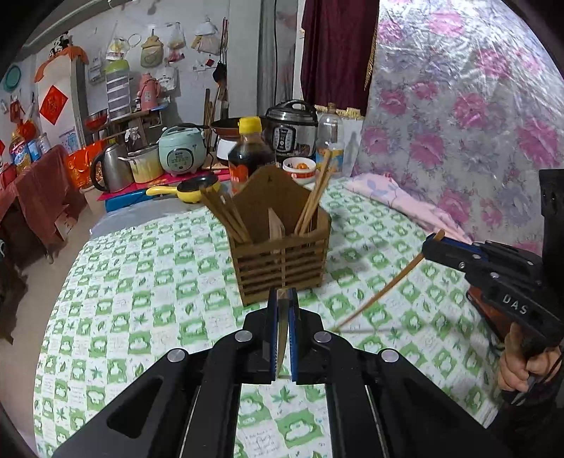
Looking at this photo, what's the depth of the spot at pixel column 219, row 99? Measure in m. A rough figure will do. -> 1.85 m.
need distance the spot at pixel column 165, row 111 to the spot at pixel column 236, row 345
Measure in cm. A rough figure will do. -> That's roughly 248 cm.
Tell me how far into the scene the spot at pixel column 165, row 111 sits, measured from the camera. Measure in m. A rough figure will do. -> About 1.73 m.
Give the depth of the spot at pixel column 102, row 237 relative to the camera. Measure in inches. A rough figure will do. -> Estimated at 20 in.
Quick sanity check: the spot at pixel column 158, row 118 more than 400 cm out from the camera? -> No.
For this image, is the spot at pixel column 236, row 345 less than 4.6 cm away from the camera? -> No.
